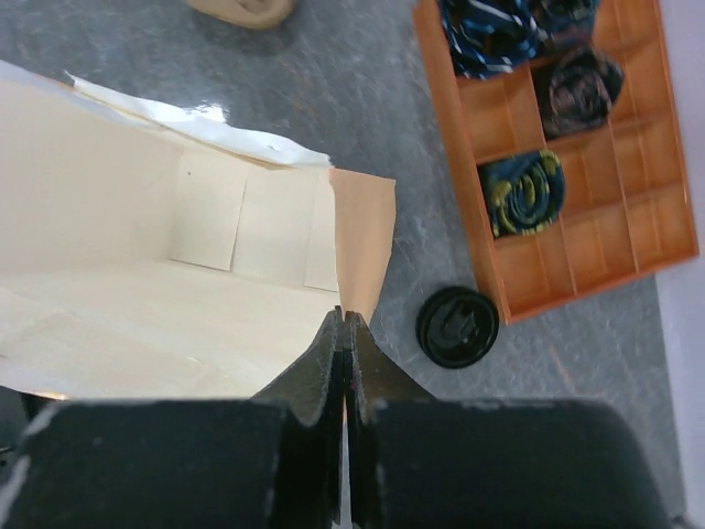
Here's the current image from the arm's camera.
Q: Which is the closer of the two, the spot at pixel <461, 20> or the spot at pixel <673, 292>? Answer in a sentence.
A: Looking at the spot at pixel <461, 20> and the spot at pixel <673, 292>, what sits nearer the lens is the spot at pixel <461, 20>.
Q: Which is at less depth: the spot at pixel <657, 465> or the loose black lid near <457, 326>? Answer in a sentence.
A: Weighing the spot at pixel <657, 465> against the loose black lid near <457, 326> for camera distance, the nearer is the loose black lid near <457, 326>.
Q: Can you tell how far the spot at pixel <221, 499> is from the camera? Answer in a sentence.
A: The range from the camera to the spot at pixel <221, 499> is 3.0 centimetres.
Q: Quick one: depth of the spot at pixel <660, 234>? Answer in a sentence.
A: The camera depth at the spot at pixel <660, 234> is 50.8 centimetres.
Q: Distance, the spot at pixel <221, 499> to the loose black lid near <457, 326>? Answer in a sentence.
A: The loose black lid near <457, 326> lies at a distance from the spot at pixel <221, 499> of about 46.6 centimetres.
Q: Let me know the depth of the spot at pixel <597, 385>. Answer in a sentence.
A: The image puts the spot at pixel <597, 385> at a depth of 54.5 centimetres.
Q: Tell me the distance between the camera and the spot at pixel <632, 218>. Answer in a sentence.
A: The image puts the spot at pixel <632, 218> at a depth of 50.4 centimetres.
